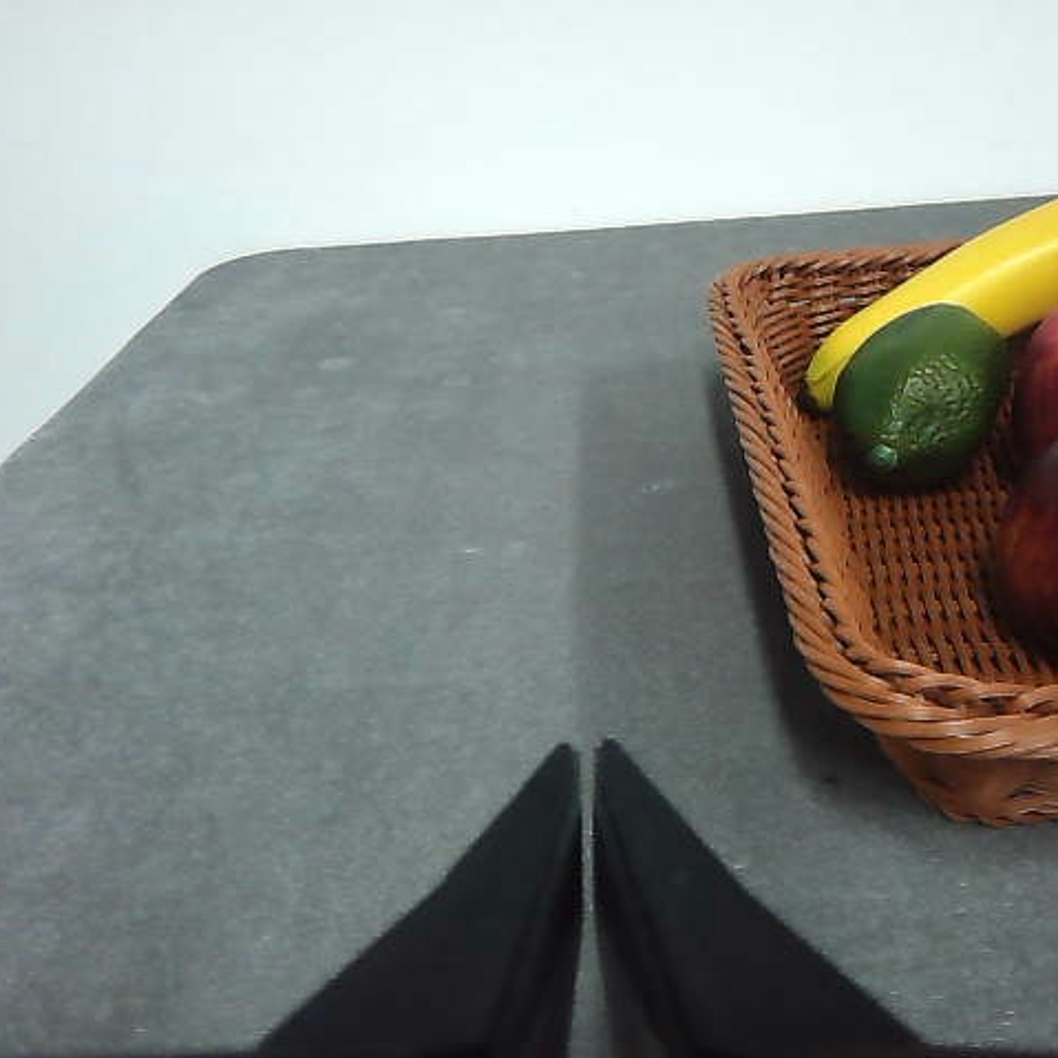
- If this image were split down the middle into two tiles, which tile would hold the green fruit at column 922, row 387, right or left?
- right
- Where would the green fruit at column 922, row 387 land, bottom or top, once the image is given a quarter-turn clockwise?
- bottom
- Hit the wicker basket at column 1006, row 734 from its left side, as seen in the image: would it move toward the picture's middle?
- no
